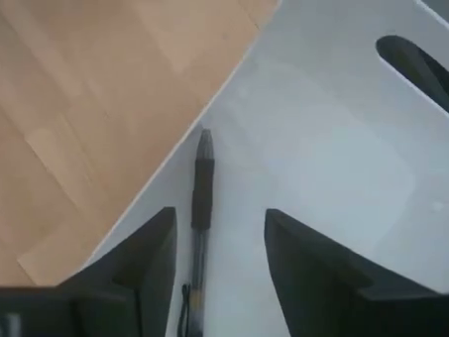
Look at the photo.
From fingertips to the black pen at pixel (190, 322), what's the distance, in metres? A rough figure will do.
0.10
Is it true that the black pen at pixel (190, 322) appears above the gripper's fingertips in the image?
no
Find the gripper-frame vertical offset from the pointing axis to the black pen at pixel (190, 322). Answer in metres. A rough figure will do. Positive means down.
0.09
